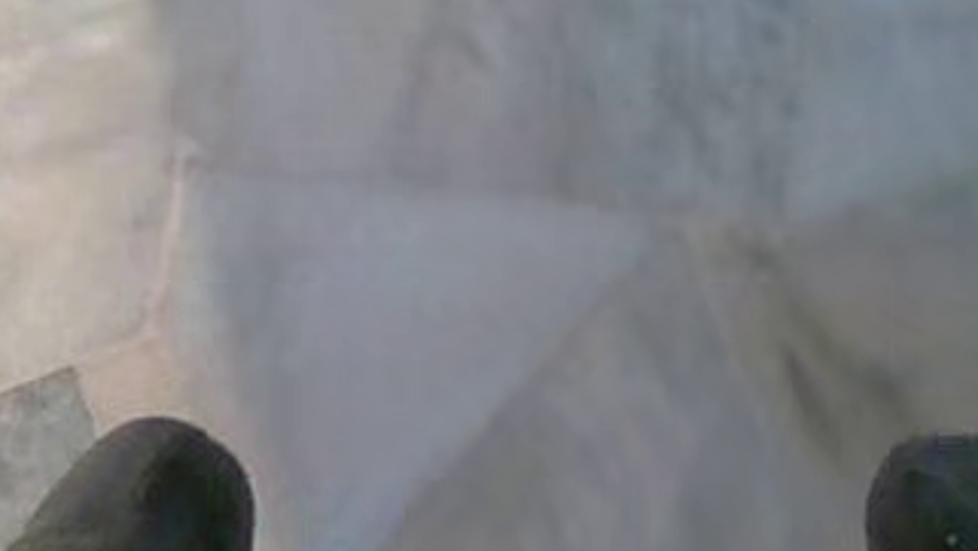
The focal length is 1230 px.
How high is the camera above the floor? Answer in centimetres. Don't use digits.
sixty-four centimetres

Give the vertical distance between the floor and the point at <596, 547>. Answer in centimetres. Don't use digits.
zero centimetres

